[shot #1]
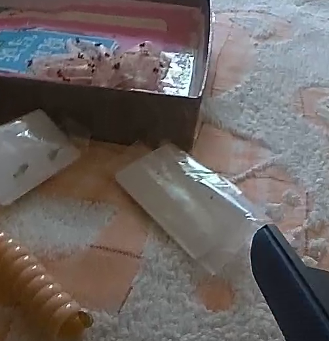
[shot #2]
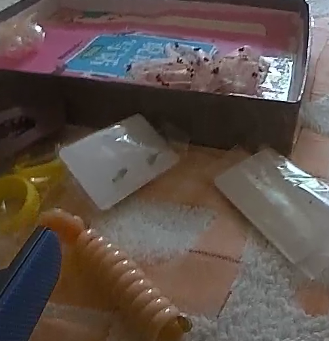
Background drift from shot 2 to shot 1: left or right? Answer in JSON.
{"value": "left"}
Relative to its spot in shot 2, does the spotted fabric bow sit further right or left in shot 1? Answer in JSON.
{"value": "left"}
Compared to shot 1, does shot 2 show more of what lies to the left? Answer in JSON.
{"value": "yes"}
